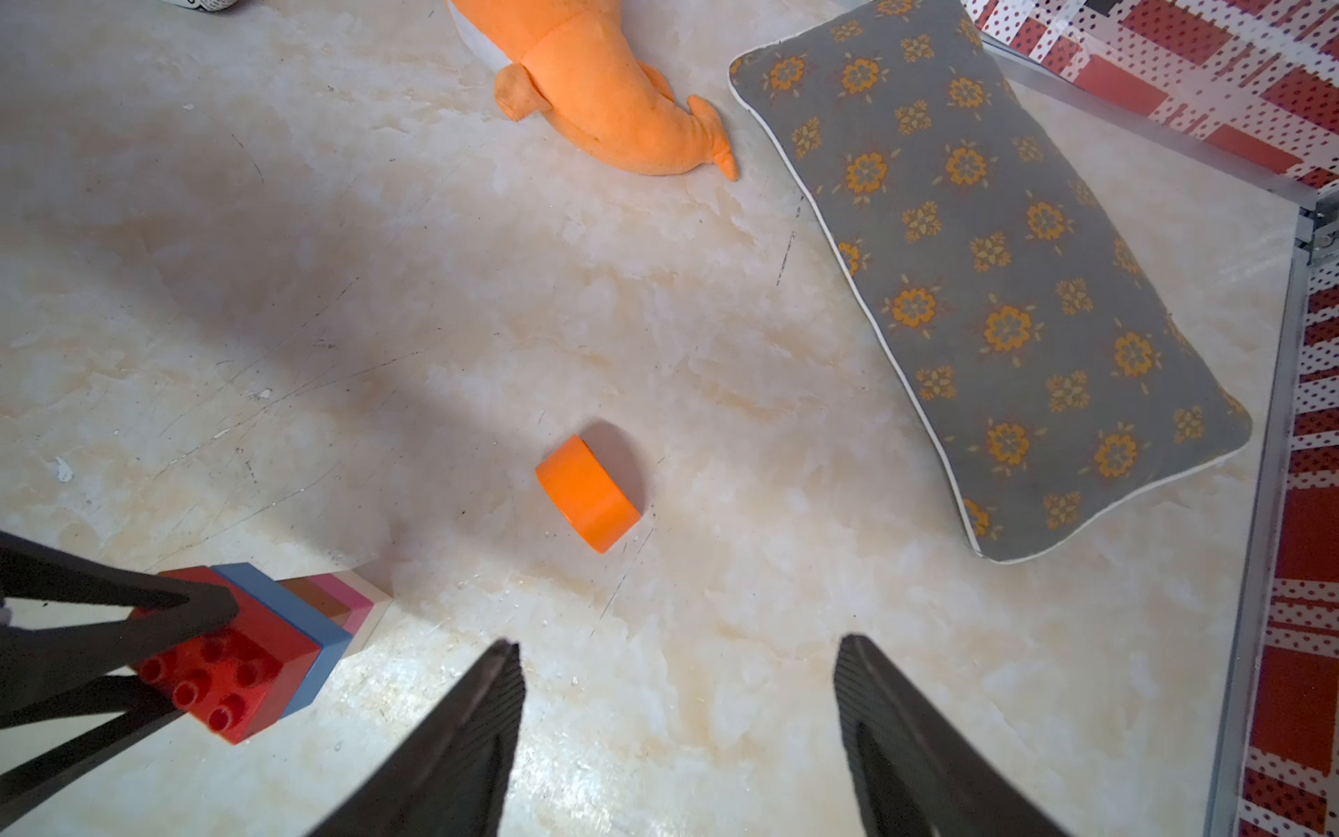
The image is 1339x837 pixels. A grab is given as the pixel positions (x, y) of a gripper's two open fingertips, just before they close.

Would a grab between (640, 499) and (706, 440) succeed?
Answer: No

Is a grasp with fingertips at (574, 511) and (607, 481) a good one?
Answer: No

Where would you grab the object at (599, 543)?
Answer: [[555, 527], [625, 465]]

